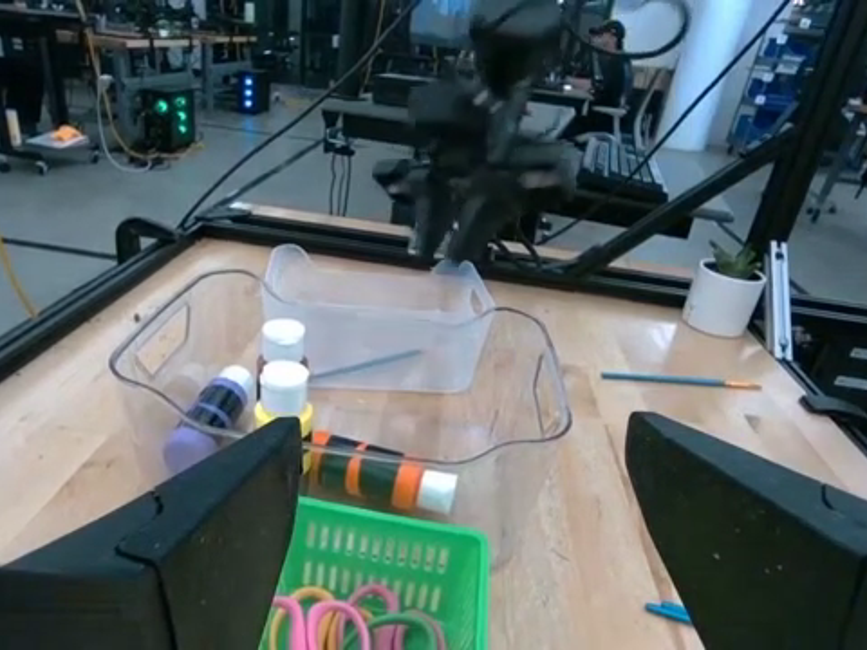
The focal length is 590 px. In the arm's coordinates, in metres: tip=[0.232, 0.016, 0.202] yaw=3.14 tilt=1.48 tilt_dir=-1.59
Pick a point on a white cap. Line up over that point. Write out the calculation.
White cap: pixel (282, 376)
Spot straight below the gripper: below the picture
Offset right in the picture ≈ -0.067 m
Offset up in the picture ≈ 0.194 m
Picture right, in the arm's axes = (cos(yaw), sin(yaw)) = (cos(3.14), sin(3.14)) = (-1.000, 0.002)
Picture up, in the arm's axes = (-sin(yaw), cos(yaw)) = (-0.002, -1.000)
Move = offset right * picture right + offset up * picture up = -0.067 * (-1.000, 0.002) + 0.194 * (-0.002, -1.000) = (0.067, -0.194) m
Goal = tip + move = (0.232, 0.016) + (0.067, -0.194) = (0.299, -0.178) m
Distance to move = sqrt(0.067^2 + (-0.194)^2) = 0.205 m
Lined up before the move (within 0.02 m)? 0.205 >= 0.02, so no
